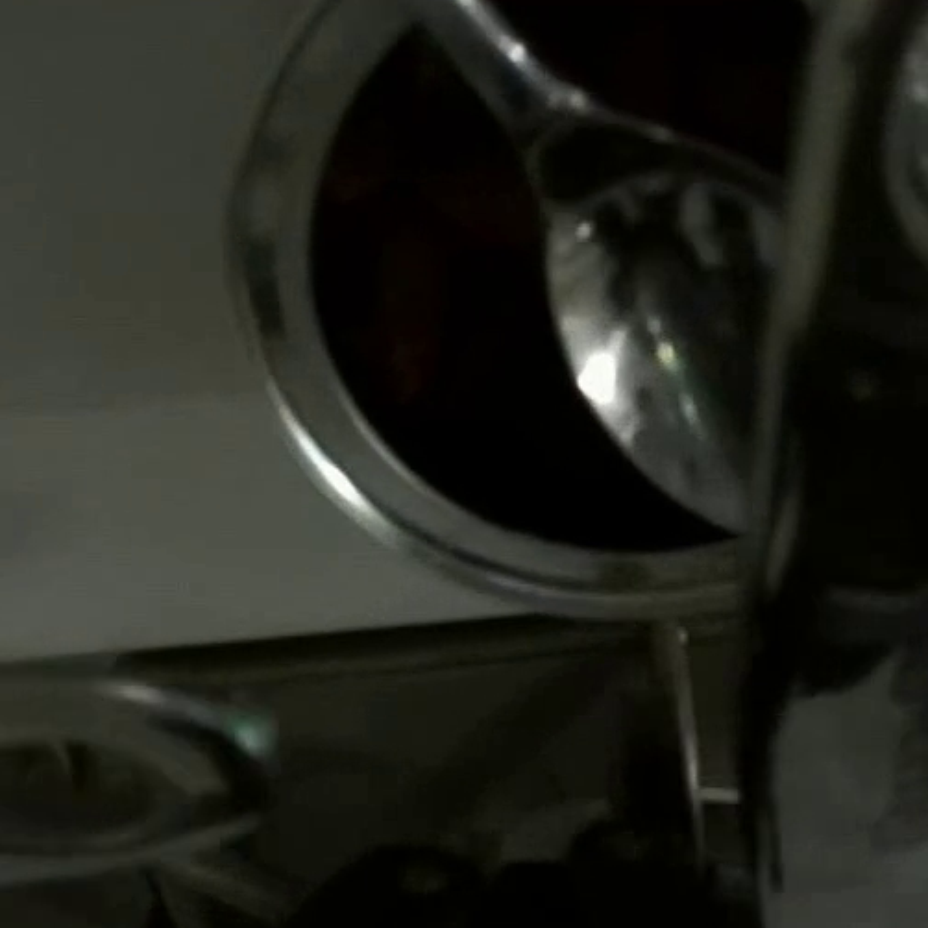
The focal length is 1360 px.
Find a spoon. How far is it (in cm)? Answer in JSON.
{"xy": [657, 204], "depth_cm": 13.7}
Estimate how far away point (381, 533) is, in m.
0.157
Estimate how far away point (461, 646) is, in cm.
25.0
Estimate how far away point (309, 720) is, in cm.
27.8
